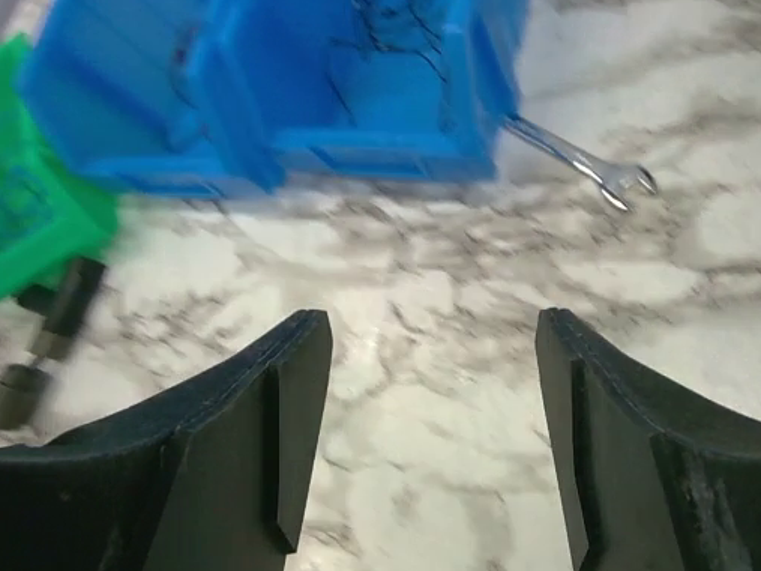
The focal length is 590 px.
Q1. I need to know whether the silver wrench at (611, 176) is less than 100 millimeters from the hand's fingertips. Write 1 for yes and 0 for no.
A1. 0

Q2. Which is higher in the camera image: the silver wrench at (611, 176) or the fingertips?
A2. the silver wrench at (611, 176)

